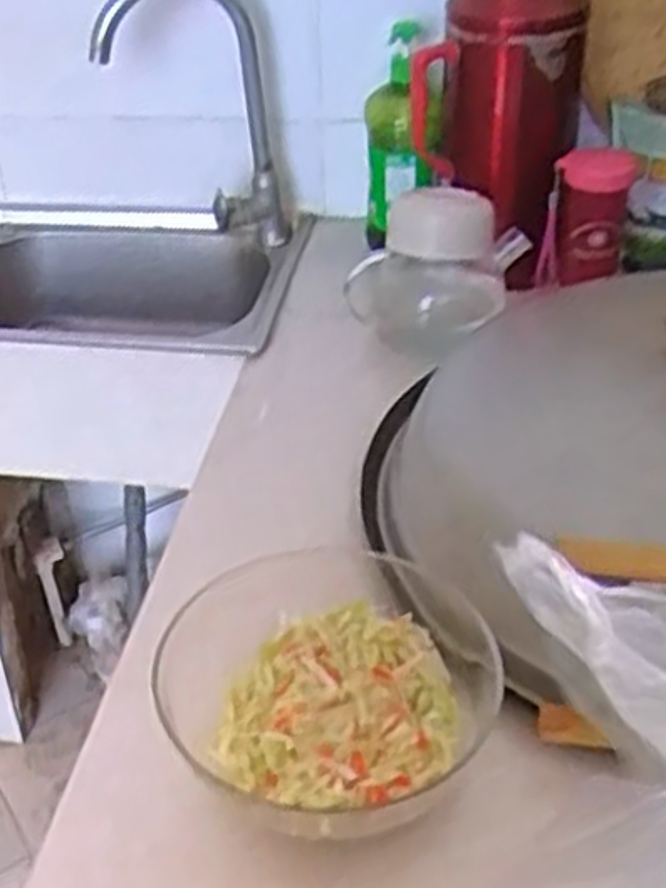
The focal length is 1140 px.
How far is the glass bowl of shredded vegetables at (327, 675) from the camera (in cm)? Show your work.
Edges: (151, 693), (504, 693)
Real span ≈ 24.0 cm
Span in pixels = 504 - 151 = 353 px
Depth = focal length * real span / span in pixels = 1140 * 24.0 / 353 = 77.5 cm
